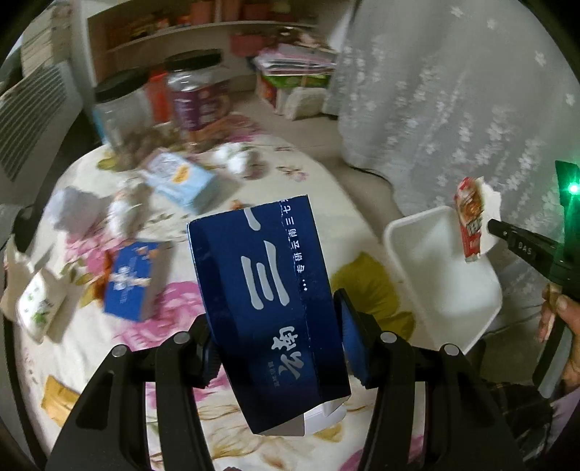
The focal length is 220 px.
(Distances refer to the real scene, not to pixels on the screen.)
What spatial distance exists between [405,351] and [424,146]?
0.627m

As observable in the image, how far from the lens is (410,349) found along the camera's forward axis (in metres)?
0.066

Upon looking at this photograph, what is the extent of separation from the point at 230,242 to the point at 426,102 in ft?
2.248

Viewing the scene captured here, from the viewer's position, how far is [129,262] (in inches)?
8.28

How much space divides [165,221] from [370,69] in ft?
2.226

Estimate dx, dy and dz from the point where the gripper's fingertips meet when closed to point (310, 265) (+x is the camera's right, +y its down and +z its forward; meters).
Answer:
(0.011, -0.024, -0.035)

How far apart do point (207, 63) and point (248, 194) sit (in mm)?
214

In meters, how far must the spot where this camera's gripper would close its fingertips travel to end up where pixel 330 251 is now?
0.151

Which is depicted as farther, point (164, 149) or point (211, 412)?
point (164, 149)

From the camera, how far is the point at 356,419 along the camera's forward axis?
0.167 m

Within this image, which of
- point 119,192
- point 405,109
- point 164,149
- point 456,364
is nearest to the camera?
point 456,364

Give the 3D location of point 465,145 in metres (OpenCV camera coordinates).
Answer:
(0.418, -0.220, 0.358)

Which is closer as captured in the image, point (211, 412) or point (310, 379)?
point (310, 379)

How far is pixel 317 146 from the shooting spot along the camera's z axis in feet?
2.693

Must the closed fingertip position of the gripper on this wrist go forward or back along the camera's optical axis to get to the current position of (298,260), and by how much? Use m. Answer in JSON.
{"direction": "back", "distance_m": 0.036}

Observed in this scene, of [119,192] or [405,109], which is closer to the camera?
[119,192]

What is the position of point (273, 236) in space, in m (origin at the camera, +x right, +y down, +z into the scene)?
(-0.005, -0.001, 0.092)

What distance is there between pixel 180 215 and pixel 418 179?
1.985 ft

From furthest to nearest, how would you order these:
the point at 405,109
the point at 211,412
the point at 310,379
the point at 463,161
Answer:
the point at 405,109, the point at 463,161, the point at 211,412, the point at 310,379

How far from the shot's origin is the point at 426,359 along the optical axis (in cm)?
6.5

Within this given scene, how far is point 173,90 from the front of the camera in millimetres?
249

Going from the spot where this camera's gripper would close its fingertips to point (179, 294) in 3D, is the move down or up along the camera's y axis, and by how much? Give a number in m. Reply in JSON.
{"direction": "down", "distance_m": 0.026}

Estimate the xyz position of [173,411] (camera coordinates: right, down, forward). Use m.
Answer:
(-0.030, 0.047, 0.041)

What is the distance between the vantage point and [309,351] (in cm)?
8.9

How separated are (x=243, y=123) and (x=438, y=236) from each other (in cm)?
47.0

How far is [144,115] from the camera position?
26.3 centimetres

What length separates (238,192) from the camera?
0.303 meters
